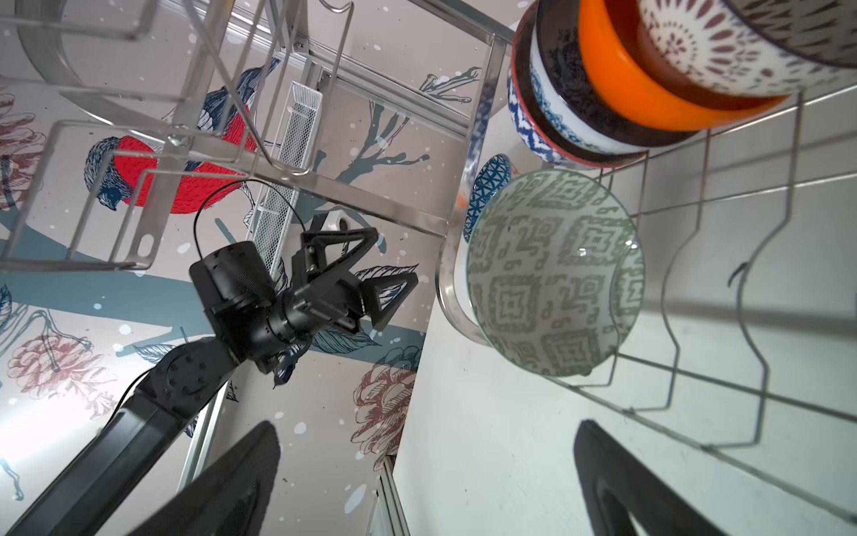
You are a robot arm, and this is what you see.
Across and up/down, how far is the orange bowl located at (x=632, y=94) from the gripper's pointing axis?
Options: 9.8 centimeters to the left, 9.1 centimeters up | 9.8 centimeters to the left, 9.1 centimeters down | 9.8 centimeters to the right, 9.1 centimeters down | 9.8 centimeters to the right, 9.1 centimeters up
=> 9.8 centimeters to the right, 9.1 centimeters up
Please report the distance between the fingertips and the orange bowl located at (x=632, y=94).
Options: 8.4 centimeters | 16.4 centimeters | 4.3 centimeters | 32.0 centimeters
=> 16.4 centimeters
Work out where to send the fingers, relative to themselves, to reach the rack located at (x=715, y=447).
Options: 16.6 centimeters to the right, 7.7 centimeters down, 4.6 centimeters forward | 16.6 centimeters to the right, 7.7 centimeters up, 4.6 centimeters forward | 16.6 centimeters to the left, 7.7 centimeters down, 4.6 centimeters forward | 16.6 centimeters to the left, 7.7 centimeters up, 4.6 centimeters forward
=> 16.6 centimeters to the right, 7.7 centimeters down, 4.6 centimeters forward
